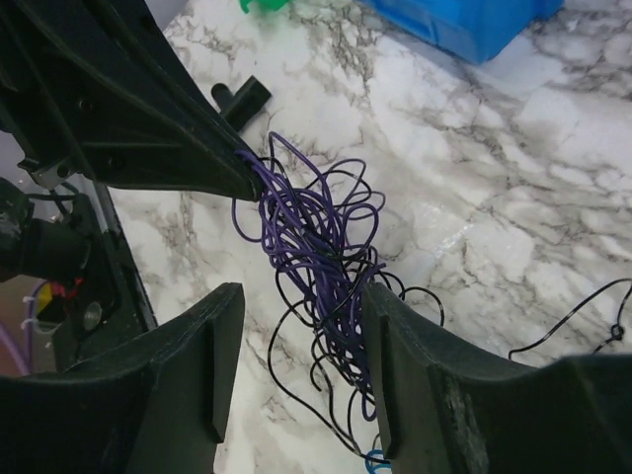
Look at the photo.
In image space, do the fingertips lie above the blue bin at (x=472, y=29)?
No.
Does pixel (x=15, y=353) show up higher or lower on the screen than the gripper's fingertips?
Lower.
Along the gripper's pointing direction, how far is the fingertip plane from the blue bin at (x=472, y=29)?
Approx. 16.3 cm.
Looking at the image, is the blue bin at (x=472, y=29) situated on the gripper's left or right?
Right.
